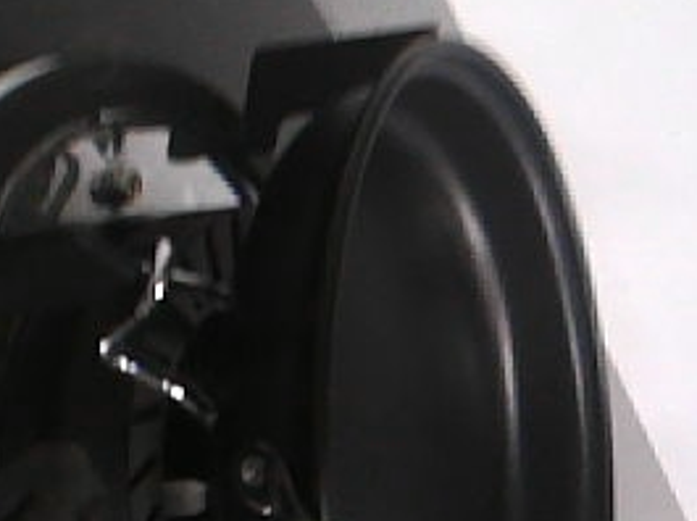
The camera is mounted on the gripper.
In camera coordinates, pixel (143,159) has a depth of 29.2 cm.
Between pixel (85,269) and pixel (143,159), the distance is 10.7 cm.
In the real scene, pixel (416,361) and pixel (482,93) are separated by 6.3 cm, point to point.
